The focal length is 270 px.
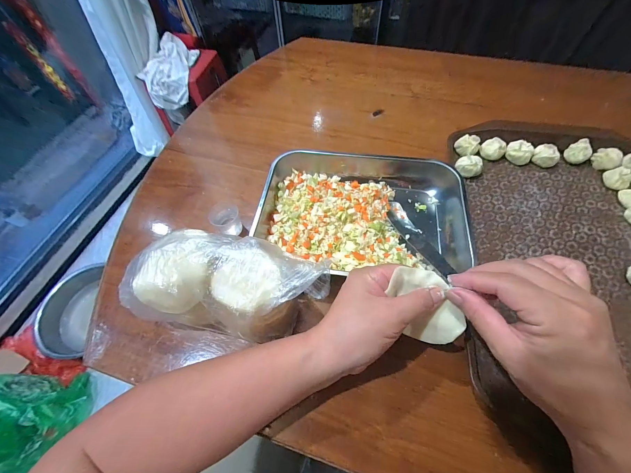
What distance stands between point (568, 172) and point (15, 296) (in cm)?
181.0

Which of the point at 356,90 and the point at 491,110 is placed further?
the point at 356,90

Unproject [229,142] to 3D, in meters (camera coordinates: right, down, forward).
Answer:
(-0.151, -0.164, 0.464)

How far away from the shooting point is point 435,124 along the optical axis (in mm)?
463

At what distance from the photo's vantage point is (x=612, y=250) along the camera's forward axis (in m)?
0.324

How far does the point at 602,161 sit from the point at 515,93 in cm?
19.3

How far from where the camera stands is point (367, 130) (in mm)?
464

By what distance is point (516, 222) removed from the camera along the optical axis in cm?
35.0

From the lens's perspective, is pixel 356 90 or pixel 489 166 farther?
pixel 356 90

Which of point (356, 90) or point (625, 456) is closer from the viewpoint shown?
point (625, 456)

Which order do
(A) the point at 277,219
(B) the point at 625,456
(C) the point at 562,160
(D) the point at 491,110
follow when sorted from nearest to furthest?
(B) the point at 625,456
(A) the point at 277,219
(C) the point at 562,160
(D) the point at 491,110

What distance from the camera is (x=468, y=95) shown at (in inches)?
19.84

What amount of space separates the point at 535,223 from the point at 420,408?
0.907 feet

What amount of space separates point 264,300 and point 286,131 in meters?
0.347

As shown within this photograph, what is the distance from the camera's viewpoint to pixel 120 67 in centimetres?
135.1

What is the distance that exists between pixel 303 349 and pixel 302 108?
0.447 metres

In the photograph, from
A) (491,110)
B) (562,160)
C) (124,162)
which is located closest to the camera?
(562,160)

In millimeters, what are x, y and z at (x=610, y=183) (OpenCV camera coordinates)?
(409, -74, 369)

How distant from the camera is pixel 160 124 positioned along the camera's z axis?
1524 millimetres

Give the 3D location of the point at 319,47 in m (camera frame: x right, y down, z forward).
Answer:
(0.009, -0.449, 0.632)

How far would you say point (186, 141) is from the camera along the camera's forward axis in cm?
46.5

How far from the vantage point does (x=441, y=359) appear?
0.894 ft

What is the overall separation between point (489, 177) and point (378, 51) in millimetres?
406
